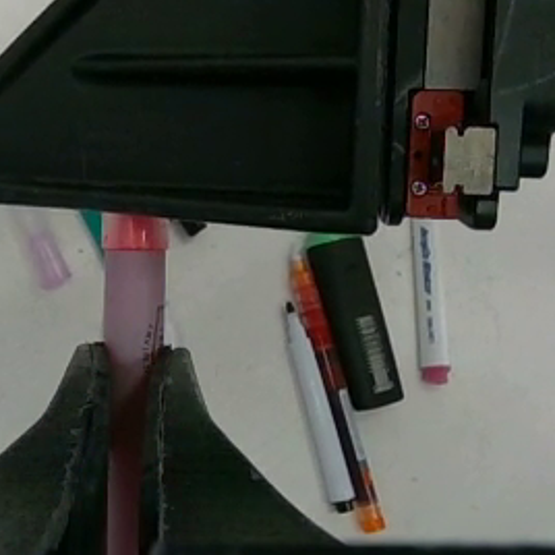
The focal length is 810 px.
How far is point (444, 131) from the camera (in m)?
0.115
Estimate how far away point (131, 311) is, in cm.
13.6
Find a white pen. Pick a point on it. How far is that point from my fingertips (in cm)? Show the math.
Where the fingertips would meet: at (150, 359), depth ≈ 14.8 cm
White pen: at (332, 462), depth ≈ 32.9 cm
Forward = object depth − fingertip depth = 32.9 − 14.8 = 18.1 cm
Right of the fingertips ≈ 6.4 cm
Down from the fingertips ≈ 7.2 cm
Distance = √(forward² + right² + down²) = √(18.1² + 6.4² + 7.2²) = 20.5 cm
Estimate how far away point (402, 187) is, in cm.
12.1
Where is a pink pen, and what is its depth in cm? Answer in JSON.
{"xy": [133, 239], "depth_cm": 13.7}
